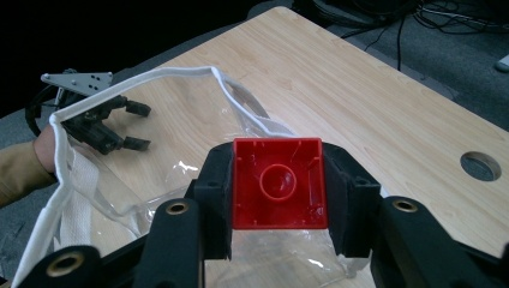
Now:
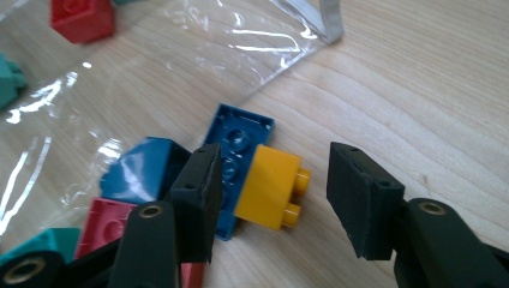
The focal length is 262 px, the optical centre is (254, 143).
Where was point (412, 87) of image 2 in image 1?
out of view
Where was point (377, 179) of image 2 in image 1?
on the gripper
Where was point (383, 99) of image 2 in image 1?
out of view
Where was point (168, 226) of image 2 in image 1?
on the gripper
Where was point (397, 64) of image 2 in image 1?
out of view
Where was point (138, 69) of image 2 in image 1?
[247, 255]
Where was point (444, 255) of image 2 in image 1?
on the gripper
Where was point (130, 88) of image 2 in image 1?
[241, 266]
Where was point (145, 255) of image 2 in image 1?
on the gripper
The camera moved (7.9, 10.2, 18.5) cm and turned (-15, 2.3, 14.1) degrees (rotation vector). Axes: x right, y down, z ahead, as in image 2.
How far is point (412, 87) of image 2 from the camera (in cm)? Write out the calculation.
Same point in image 1: out of view, so can't triangulate
Estimated depth ≈ 14.0 cm
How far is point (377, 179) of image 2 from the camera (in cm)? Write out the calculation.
Same point in image 1: it moves with the camera, so can't triangulate
Estimated depth ≈ 7.1 cm
